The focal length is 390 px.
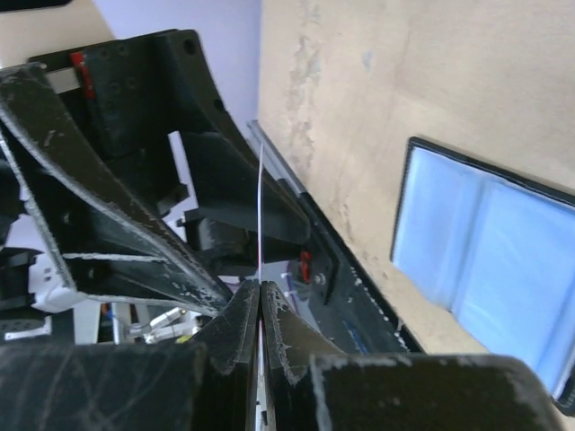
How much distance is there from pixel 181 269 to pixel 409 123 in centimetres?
21.3

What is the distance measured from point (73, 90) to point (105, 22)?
0.133 feet

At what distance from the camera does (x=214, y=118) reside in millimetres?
194

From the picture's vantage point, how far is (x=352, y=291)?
0.40 meters

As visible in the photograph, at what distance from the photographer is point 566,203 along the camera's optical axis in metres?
0.18

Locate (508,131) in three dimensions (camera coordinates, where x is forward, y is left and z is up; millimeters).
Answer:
(213, -118, 45)

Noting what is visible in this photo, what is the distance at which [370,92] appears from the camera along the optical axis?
0.34m

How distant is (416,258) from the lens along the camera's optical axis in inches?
11.36

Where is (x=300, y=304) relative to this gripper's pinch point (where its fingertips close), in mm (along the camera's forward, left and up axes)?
(406, -28, -99)

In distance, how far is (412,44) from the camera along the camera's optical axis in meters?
0.28

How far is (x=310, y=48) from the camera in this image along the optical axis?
0.44m

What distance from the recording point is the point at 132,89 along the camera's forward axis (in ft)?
0.60

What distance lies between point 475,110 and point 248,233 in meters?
0.29

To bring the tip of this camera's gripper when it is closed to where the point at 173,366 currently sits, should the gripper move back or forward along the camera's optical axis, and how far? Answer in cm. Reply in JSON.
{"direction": "back", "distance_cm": 11.6}

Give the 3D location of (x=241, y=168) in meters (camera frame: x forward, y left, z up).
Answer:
(0.195, 0.023, 0.024)

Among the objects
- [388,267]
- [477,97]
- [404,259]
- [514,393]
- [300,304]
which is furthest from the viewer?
[300,304]

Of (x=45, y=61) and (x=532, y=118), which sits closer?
(x=45, y=61)

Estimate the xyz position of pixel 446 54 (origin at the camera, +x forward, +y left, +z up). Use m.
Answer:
(0.249, -0.099, 0.101)

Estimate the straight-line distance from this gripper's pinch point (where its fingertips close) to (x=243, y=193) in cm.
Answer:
6.9

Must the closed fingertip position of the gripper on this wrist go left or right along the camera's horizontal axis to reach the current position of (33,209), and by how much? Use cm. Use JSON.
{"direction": "left", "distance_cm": 9.4}

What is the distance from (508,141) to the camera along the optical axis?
0.704ft

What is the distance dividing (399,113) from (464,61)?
0.07 m

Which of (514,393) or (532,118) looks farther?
(532,118)

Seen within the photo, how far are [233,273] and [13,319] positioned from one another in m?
0.25

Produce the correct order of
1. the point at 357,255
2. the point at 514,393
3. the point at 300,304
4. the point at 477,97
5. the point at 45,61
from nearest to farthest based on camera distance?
1. the point at 514,393
2. the point at 45,61
3. the point at 477,97
4. the point at 357,255
5. the point at 300,304

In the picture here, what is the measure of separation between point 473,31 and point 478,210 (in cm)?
10.2
